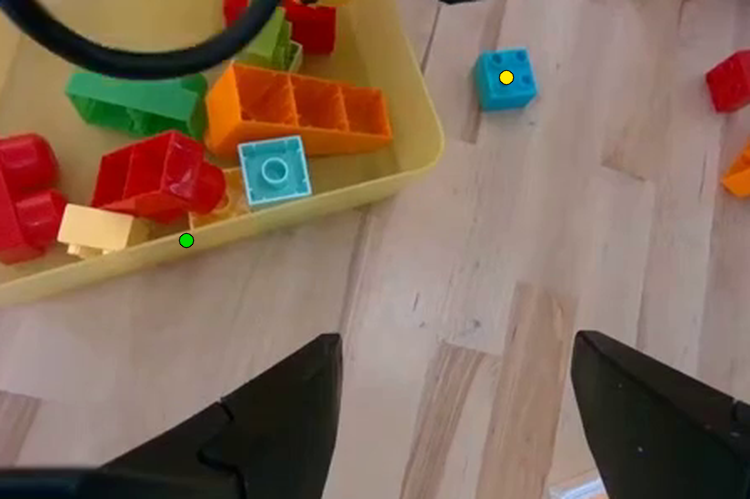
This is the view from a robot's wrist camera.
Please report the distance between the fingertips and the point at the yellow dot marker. 0.274m
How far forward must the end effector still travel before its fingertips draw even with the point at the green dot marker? 0.162m
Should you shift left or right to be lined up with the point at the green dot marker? left
